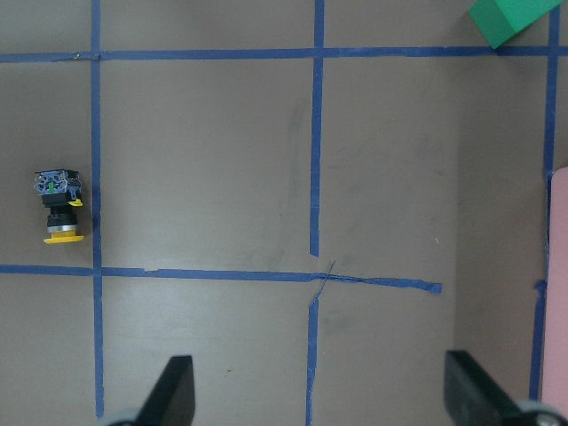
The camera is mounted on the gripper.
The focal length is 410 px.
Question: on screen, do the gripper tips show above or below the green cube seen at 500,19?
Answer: Below

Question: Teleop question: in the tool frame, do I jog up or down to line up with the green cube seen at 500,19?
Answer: Up

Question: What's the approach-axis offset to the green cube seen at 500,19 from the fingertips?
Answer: 238 millimeters

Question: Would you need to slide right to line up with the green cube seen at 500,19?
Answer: Yes

